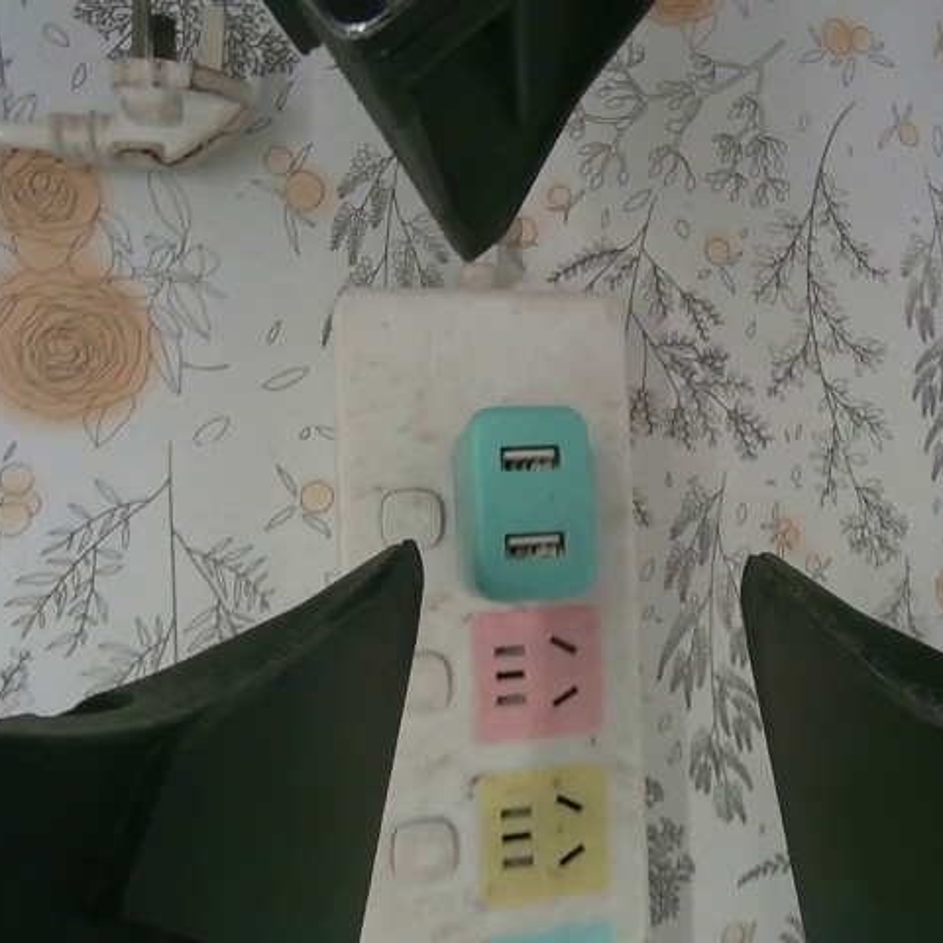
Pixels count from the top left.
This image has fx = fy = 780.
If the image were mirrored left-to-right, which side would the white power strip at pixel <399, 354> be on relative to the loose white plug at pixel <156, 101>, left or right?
left
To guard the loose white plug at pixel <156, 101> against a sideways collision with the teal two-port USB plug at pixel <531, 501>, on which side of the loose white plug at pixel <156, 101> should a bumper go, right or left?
right
